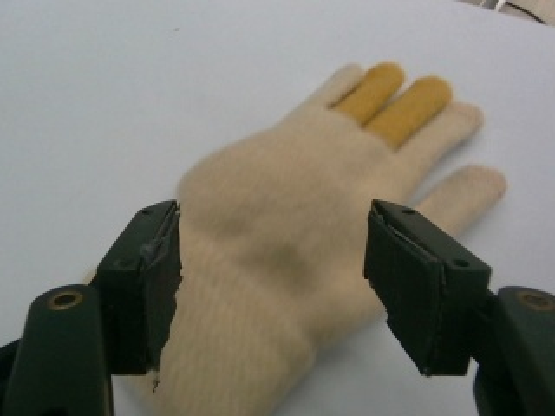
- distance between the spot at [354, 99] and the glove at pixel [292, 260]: 92 mm.
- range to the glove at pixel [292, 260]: 134 mm.
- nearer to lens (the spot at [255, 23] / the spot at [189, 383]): The spot at [189, 383].
